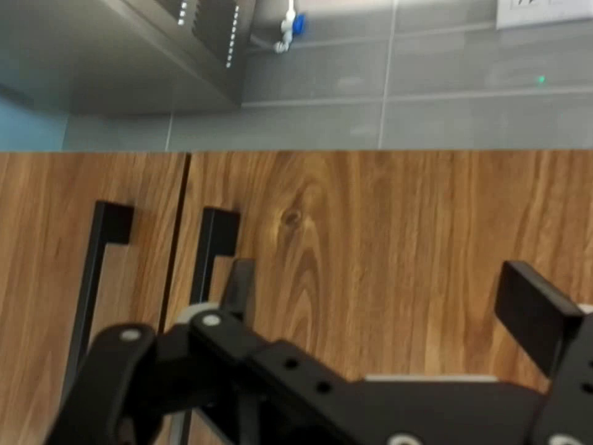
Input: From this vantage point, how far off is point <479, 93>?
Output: Depth: 637 millimetres.
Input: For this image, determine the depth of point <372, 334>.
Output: 288 millimetres or so.
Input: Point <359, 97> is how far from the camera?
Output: Roughly 713 millimetres from the viewpoint.
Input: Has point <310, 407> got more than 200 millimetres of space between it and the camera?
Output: No
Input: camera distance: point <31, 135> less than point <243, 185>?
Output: No
